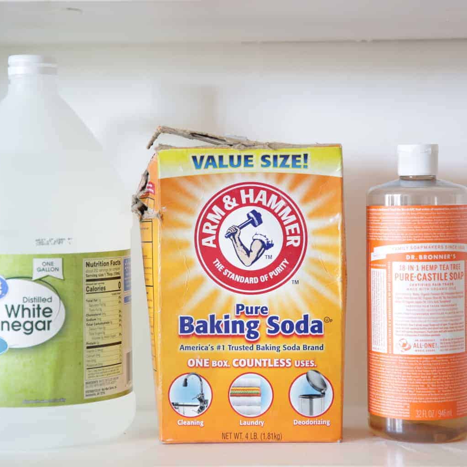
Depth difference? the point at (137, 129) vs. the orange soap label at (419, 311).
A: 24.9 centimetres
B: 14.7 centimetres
B
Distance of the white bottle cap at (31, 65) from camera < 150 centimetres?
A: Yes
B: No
A
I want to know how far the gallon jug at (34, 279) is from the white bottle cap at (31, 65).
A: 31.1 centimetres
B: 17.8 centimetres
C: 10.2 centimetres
B
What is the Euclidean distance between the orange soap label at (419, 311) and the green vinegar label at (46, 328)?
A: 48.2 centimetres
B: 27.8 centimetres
B
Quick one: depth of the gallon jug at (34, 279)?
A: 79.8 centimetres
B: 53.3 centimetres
A
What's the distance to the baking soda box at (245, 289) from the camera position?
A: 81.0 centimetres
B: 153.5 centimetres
A
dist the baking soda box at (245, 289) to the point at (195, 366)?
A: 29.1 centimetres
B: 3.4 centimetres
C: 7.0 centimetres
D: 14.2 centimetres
C
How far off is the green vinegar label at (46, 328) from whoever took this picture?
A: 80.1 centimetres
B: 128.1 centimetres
A
